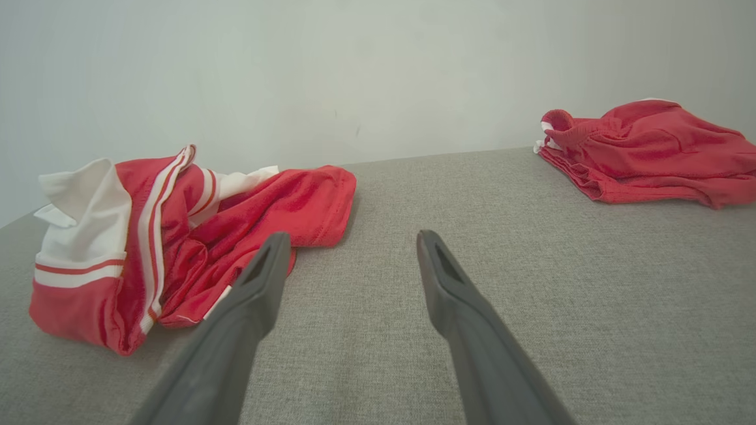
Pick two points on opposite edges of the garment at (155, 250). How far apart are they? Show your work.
Actual span ≈ 22.5 cm
Edge pixels: (35, 269), (347, 220)
Span in the image = √((347 - 35)² + (269 - 220)²) = 316 px
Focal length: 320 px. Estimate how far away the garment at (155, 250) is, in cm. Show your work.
Distance from the camera = focal length × actual span / span in the image = 320 × 22.5 / 316 = 22.8 cm
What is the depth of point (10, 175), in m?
0.740
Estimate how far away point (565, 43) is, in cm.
47.7
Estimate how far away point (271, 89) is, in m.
0.567
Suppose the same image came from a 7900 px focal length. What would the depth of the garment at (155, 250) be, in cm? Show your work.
Distance from the camera = focal length × actual span / span in the image = 7900 × 22.5 / 316 = 562.5 cm
